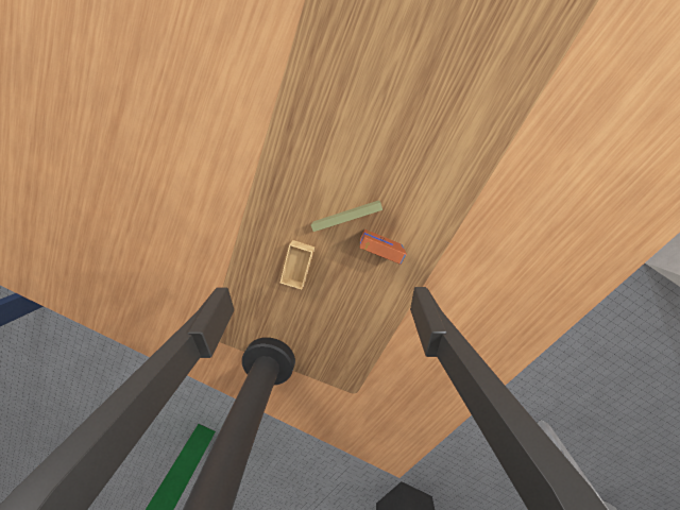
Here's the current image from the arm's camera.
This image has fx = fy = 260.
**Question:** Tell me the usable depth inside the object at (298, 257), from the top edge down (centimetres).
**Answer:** about 1.8 cm

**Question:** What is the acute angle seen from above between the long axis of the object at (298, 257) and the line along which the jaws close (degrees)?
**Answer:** about 73 degrees

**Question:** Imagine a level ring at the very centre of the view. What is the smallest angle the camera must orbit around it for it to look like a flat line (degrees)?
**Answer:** about 69 degrees

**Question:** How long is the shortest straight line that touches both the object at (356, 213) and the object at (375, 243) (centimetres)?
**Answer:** about 2.2 cm

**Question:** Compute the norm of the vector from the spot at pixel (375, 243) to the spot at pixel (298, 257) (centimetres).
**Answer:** about 12.4 cm

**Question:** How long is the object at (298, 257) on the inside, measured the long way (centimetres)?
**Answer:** about 6.0 cm

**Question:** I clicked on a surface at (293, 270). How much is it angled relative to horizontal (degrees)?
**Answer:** about 1 degree

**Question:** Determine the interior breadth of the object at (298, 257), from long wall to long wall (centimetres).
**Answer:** about 3.1 cm

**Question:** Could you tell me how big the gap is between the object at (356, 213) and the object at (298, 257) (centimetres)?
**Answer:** about 2.9 cm

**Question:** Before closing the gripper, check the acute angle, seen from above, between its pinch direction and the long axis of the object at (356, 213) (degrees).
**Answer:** about 19 degrees

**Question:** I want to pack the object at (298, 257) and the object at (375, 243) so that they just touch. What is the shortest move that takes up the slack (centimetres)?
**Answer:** about 6.7 cm

